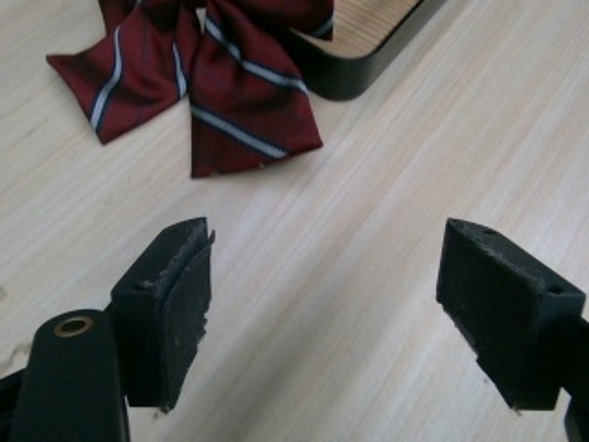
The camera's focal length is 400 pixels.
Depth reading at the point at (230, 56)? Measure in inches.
8
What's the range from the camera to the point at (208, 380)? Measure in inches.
6
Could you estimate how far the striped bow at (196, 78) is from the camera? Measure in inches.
8
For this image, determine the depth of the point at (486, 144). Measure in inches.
8
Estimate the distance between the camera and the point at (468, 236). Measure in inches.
4
